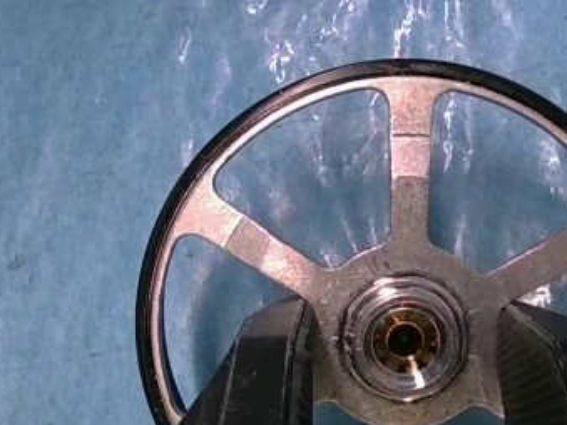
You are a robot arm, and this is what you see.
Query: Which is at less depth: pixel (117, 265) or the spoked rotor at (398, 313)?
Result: The spoked rotor at (398, 313).
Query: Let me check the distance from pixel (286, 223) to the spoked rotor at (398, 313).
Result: 47 mm.
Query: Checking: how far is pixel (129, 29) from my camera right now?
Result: 157 mm.
